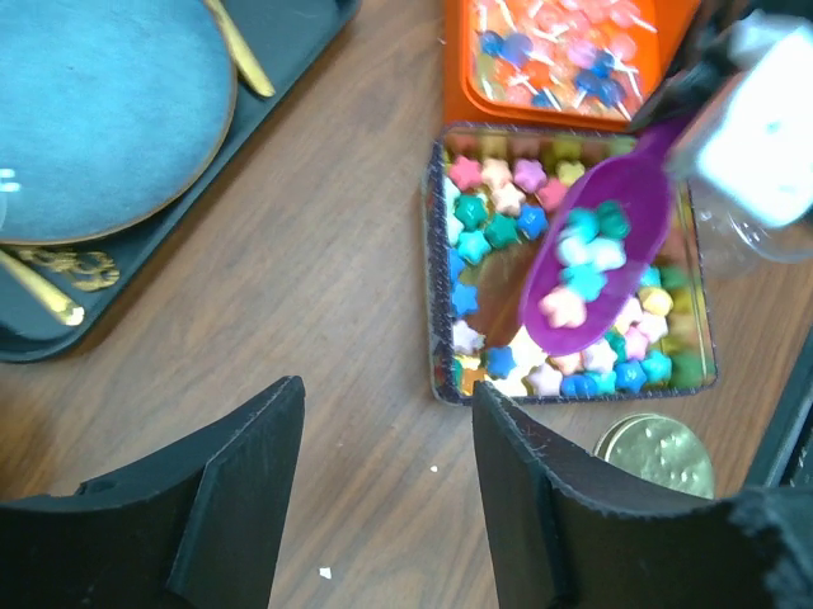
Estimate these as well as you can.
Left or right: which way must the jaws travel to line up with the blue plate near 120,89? Left
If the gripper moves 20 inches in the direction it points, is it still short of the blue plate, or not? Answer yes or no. No
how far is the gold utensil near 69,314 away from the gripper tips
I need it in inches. About 9.5 inches
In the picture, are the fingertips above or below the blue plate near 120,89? Below
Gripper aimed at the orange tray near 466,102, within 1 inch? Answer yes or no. No
